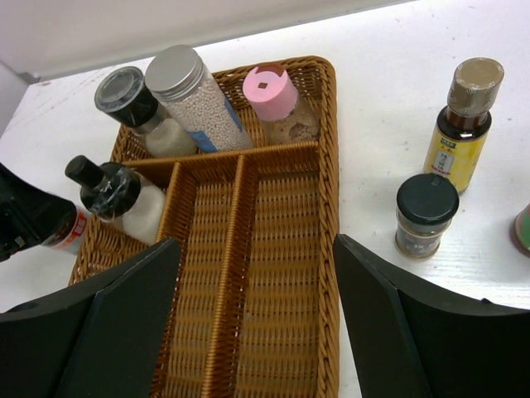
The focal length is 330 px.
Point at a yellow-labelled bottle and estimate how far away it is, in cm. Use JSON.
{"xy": [462, 126], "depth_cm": 23.5}
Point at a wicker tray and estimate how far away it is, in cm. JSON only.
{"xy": [251, 215], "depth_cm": 36.9}
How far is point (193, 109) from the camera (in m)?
0.317
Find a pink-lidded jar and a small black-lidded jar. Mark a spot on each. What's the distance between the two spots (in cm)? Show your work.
Pink-lidded jar: at (287, 119), depth ≈ 33.4 cm
Small black-lidded jar: at (427, 196), depth ≈ 23.0 cm
Gap in the image plane ≈ 12.3 cm
Depth gap = 33.4 - 23.0 = 10.4 cm
Straight-line distance = sqrt(gap in the image plane^2 + depth gap^2) = sqrt(12.3^2 + 10.4^2) = 16.1 cm
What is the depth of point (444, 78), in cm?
38.7
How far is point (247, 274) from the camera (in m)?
0.349
